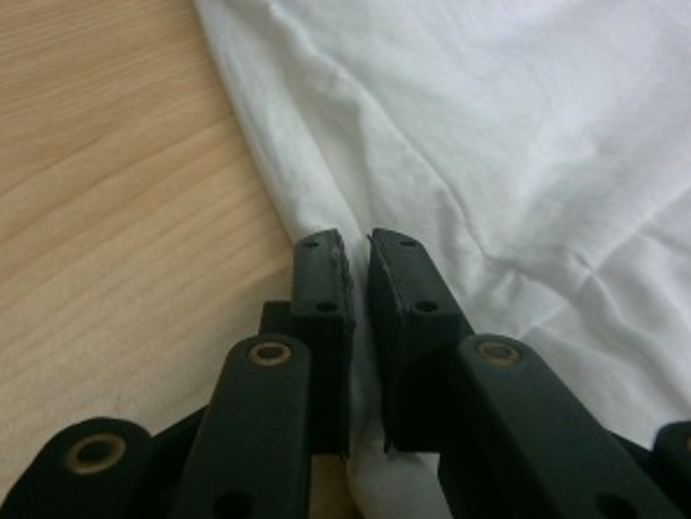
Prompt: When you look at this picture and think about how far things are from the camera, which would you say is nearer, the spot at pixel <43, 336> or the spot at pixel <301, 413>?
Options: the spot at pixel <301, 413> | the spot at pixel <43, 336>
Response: the spot at pixel <301, 413>

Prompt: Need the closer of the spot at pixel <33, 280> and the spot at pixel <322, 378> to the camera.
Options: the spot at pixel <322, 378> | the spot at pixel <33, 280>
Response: the spot at pixel <322, 378>

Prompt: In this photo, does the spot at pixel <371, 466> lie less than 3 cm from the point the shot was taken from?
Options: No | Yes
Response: No

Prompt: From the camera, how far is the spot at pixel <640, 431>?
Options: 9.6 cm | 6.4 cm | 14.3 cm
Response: 9.6 cm

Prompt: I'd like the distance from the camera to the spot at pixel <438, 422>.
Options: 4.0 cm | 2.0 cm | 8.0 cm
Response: 8.0 cm

